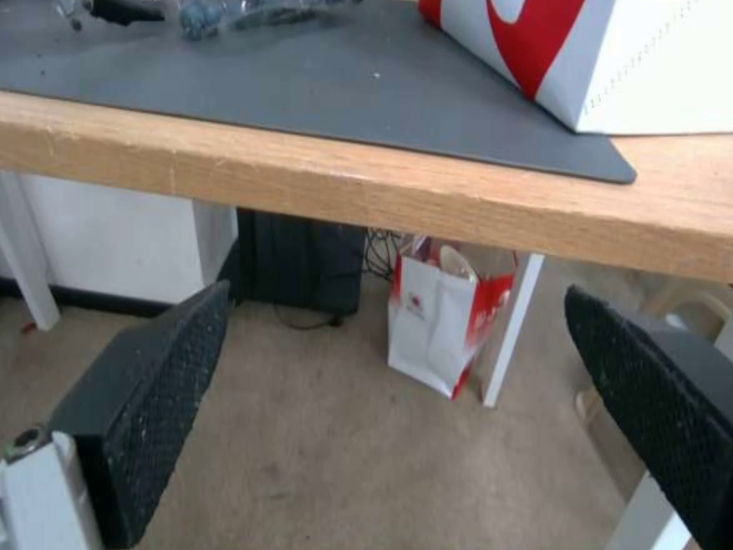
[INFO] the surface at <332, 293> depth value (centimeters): 127
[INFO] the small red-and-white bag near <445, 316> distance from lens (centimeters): 105
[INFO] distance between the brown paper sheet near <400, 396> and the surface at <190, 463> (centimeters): not in frame
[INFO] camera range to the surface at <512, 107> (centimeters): 30
